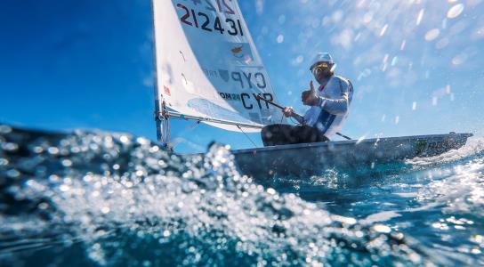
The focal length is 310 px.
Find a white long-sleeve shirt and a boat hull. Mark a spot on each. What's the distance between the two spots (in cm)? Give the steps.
White long-sleeve shirt: at (331, 106), depth ≈ 376.0 cm
Boat hull: at (342, 155), depth ≈ 348.3 cm
Gap across the image ≈ 56.7 cm
Depth gap = 376.0 − 348.3 = 27.7 cm
Straight-line distance = √(gap across the image² + depth gap²) = √(56.7² + 27.7²) = 63.1 cm
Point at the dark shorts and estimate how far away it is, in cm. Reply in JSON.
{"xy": [290, 134], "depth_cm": 411.8}
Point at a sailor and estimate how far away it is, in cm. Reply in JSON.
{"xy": [318, 110], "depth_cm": 407.0}
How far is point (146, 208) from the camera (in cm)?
168.4
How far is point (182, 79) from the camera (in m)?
4.985
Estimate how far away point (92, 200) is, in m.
1.614
